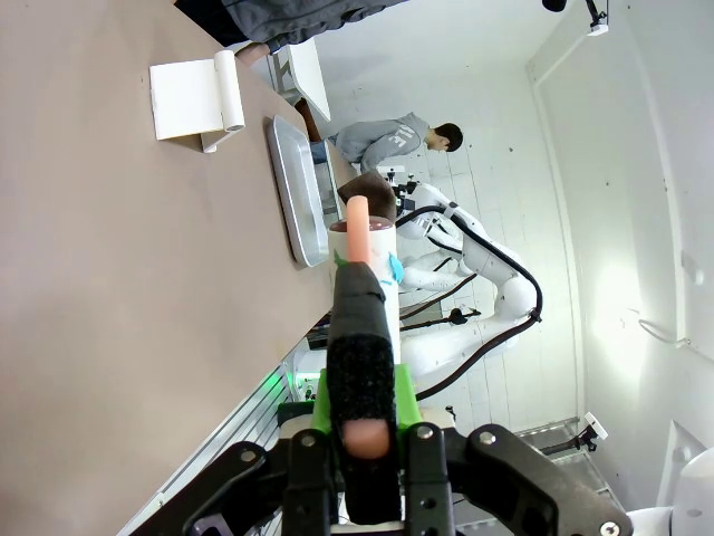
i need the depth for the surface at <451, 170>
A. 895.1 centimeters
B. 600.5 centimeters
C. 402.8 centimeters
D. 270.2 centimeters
C

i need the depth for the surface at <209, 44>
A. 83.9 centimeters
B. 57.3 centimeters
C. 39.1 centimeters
B

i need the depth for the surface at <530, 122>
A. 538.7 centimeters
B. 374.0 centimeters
B

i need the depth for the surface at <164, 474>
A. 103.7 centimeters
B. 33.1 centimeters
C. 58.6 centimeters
B

